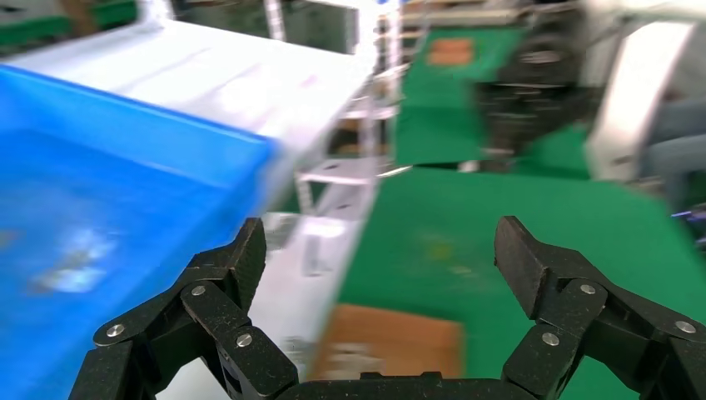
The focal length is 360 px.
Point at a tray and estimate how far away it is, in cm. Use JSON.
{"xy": [100, 242], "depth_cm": 33.3}
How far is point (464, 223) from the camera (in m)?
0.715
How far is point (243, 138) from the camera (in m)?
0.351
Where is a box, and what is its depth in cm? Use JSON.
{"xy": [400, 342], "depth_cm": 52.5}
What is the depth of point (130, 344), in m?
0.089
